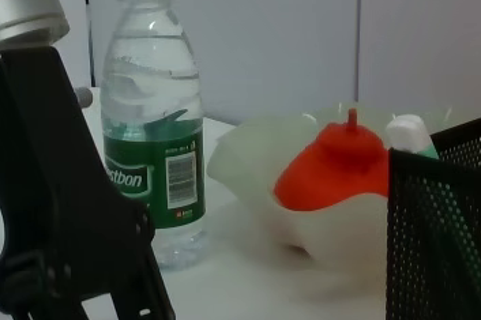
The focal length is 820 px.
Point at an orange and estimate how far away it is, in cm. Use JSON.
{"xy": [331, 170], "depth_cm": 48.9}
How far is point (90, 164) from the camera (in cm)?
28.8
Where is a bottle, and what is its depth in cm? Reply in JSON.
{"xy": [147, 125], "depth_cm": 46.0}
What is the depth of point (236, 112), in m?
0.800
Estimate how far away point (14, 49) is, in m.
0.279
